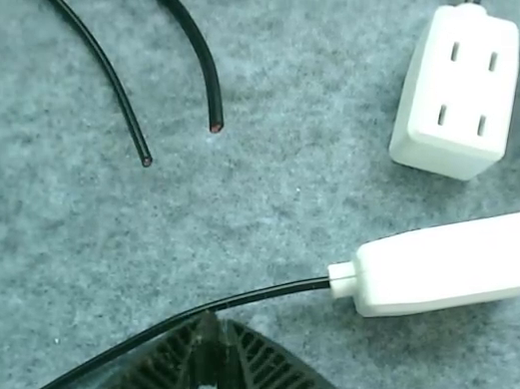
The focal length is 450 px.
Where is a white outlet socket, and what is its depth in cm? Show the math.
Location: (453, 93)
Endpoints: (405, 77), (513, 102)
Apparent span = √((513 - 405)² + (102 - 77)²) = 111 px
Physical span ≈ 3.2 cm
Depth = focal length × physical span / apparent span = 450 × 3.2 / 111 = 13.0 cm
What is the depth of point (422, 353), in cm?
13.8
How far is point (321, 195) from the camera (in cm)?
14.9
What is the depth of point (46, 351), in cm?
14.1
